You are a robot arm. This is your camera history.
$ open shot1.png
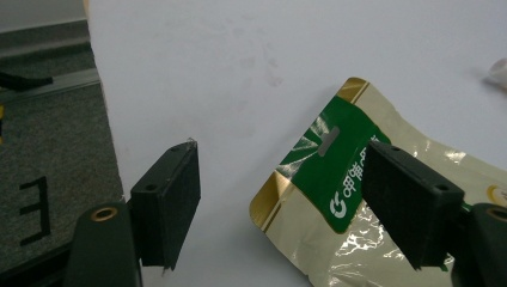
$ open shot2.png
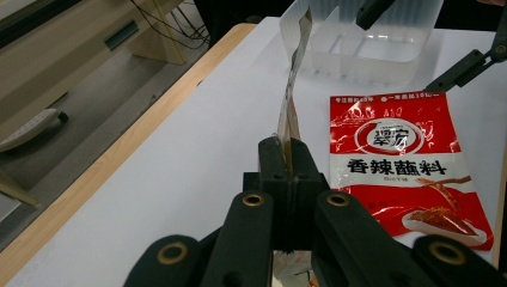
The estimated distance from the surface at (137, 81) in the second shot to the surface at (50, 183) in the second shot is 81.3 cm.
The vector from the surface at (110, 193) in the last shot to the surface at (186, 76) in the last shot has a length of 31.1 cm.
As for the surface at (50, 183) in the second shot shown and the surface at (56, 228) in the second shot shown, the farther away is the surface at (50, 183) in the second shot shown.
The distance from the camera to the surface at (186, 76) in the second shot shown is 60.4 cm.
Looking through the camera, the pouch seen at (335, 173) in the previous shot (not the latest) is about 14.1 cm away.
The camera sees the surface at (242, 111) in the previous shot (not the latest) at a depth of 18.3 cm.
